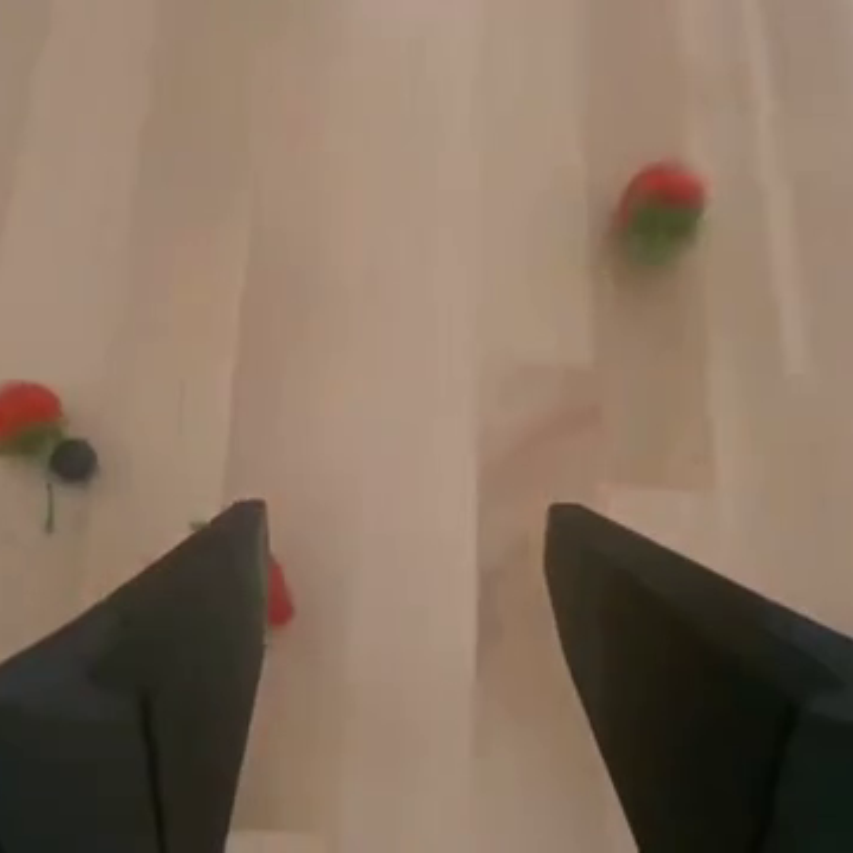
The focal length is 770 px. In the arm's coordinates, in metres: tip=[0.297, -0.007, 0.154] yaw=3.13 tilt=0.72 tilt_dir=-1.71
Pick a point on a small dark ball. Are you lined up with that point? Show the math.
Small dark ball: pixel (74, 458)
Going straight down, the gripper lands at: (299, 643)
Gap right in the picture ~ -0.081 m
Gap up in the picture ~ 0.061 m
Picture right, in the arm's axes = (cos(yaw), sin(yaw)) = (cos(3.13), sin(3.13)) = (-1.000, 0.012)
Picture up, in the arm's axes = (-sin(yaw), cos(yaw)) = (-0.012, -1.000)
Move = gap right * picture right + gap up * picture up = -0.081 * (-1.000, 0.012) + 0.061 * (-0.012, -1.000) = (0.080, -0.062) m
New position = tip + move = (0.297, -0.007) + (0.080, -0.062) = (0.377, -0.069) m
Distance to move = sqrt(0.080**2 + (-0.062)**2) = 0.101 m
Lined up (within 0.02 m)? 0.101 >= 0.02, so no
